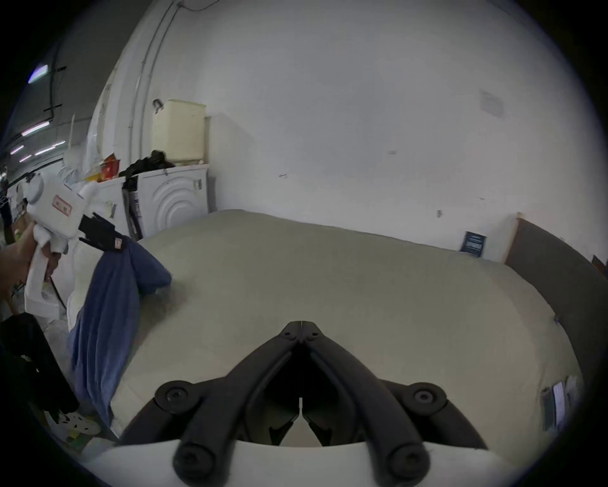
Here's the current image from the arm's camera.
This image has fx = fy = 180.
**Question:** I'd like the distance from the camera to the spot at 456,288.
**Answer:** 48 centimeters.

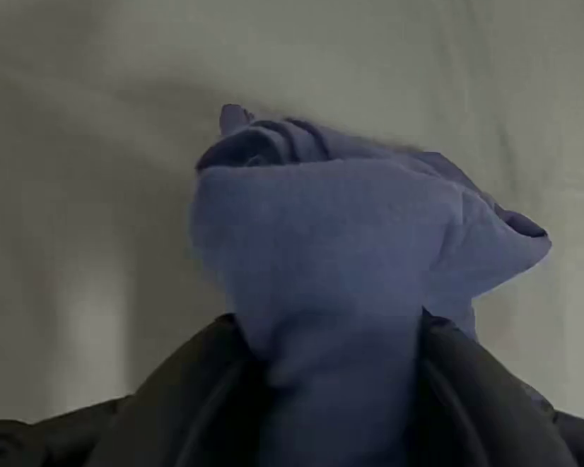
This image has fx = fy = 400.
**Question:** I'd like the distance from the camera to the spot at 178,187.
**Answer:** 17 centimeters.

